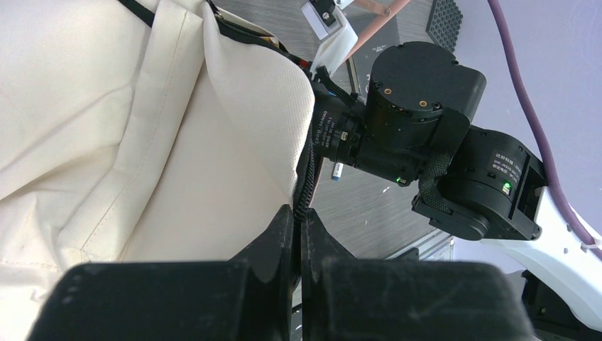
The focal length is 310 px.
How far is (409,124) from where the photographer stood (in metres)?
0.190

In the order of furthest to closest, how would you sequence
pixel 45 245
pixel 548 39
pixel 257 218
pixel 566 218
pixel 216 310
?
pixel 548 39, pixel 45 245, pixel 566 218, pixel 257 218, pixel 216 310

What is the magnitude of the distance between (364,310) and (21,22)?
1.044 feet

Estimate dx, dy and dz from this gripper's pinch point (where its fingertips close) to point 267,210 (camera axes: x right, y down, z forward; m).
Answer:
(-0.014, 0.002, 0.014)

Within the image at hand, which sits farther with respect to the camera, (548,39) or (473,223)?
(548,39)

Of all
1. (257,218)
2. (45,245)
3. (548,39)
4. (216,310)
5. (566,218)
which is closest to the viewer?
(216,310)

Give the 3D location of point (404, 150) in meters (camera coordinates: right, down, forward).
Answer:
(0.075, -0.015, 0.224)

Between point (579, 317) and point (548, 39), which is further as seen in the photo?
point (548, 39)

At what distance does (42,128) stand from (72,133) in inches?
0.79

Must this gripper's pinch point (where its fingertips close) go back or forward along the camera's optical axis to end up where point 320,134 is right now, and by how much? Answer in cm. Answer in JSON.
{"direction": "forward", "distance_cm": 10.8}

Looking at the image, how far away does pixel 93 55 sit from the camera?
0.265m

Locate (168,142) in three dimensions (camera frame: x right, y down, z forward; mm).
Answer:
(-127, -28, 293)

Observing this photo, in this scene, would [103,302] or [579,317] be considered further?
[579,317]

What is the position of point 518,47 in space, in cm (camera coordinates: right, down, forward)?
(50.3, -28.7, 70.1)

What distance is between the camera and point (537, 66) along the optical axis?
2.231ft

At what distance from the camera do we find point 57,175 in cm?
27.3

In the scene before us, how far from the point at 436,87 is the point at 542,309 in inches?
13.24

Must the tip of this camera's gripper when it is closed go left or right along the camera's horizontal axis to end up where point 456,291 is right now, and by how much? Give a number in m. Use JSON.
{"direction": "right", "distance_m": 0.019}

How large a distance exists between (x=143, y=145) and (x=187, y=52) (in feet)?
0.321

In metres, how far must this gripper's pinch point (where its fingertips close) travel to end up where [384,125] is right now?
0.092

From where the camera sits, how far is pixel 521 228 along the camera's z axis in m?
0.220

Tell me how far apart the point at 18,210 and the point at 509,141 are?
1.321 ft

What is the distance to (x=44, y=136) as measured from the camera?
0.833 feet

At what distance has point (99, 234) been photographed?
0.910 feet

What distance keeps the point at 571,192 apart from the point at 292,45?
0.690 meters

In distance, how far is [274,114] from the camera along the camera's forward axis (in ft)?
0.522

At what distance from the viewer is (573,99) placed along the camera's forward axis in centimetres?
64.3
